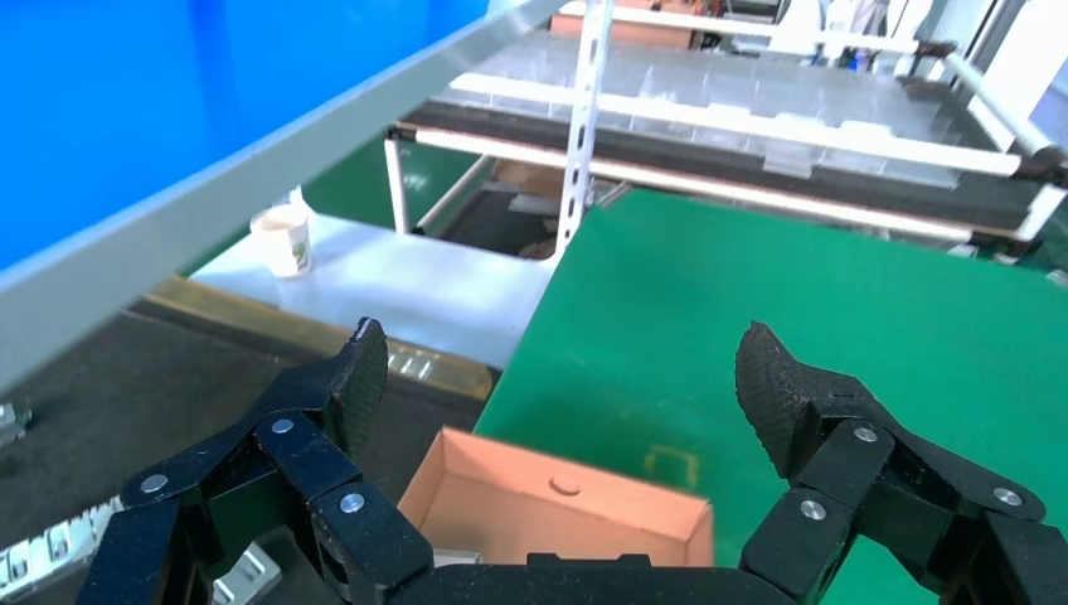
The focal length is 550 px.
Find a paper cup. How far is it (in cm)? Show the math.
Location: (284, 240)
Edges: (257, 243), (308, 239)
Size in pixels = √((308 - 257)² + (243 - 239)²) = 51 px
Physical size ≈ 6.7 cm
Depth = focal length × physical size / size in pixels = 550 × 6.7 / 51 = 72.3 cm
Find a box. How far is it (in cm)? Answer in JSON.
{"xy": [554, 504], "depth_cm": 38.8}
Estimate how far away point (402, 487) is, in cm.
45.2
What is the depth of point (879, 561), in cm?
36.3
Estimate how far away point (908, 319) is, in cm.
57.5
